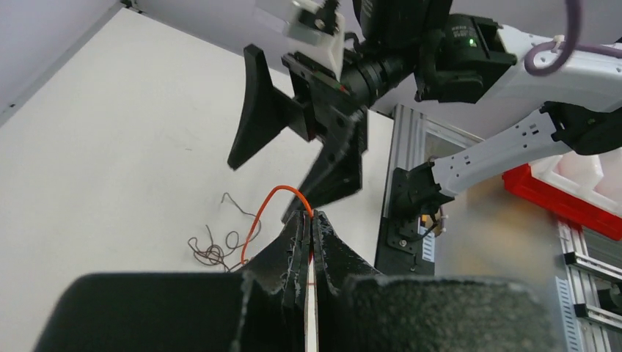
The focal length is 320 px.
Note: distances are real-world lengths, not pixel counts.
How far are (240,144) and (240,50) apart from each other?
1.842 ft

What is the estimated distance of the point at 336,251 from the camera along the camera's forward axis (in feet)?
0.307

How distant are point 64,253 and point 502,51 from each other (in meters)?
0.621

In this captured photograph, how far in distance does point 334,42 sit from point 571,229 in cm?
93.4

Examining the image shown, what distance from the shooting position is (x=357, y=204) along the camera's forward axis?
26.41 inches

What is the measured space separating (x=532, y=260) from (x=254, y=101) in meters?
0.783

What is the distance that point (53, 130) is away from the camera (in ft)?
1.784

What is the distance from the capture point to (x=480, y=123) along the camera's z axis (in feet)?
2.811

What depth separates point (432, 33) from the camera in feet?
0.930

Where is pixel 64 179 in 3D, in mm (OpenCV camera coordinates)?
(-412, 1, 515)

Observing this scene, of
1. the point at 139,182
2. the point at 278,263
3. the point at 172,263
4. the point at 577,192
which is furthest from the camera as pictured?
the point at 577,192

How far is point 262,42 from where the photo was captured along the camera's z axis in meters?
0.771

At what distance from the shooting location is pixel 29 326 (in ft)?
1.381

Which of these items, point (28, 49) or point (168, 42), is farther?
point (168, 42)

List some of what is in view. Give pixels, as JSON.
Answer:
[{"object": "orange cable", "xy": [282, 187]}]

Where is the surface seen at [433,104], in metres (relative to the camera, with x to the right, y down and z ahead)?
(0.313, -0.196, 0.839)

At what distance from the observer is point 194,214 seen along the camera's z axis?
0.555 meters

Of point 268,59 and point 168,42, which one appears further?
point 268,59
